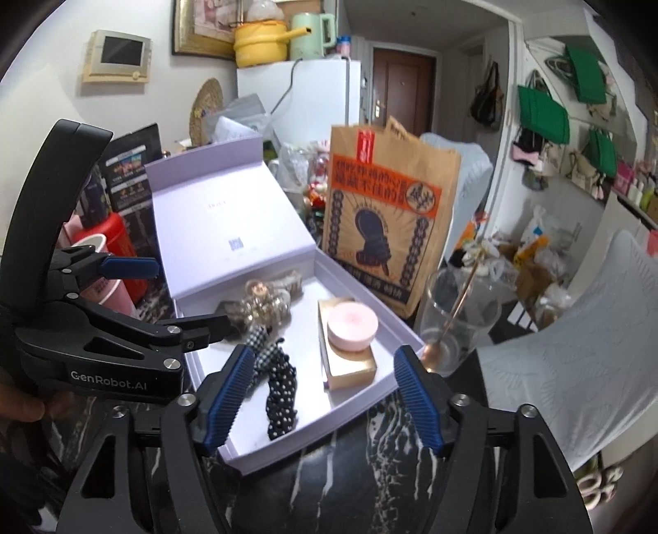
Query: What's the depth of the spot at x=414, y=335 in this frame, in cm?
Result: The depth is 25.1 centimeters.
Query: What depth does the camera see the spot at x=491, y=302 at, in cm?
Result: Somewhere near 22.6 centimeters.
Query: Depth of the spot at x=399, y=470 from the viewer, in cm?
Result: Its depth is about 18.8 centimeters.
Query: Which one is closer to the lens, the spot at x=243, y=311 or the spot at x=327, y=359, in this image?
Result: The nearer one is the spot at x=327, y=359.
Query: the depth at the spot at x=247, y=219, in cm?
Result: I'd estimate 36.8 centimeters.
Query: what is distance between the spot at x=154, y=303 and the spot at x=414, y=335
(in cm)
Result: 39.8 centimeters or so.
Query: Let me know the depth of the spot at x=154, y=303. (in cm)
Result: Close to 35.9 centimeters.
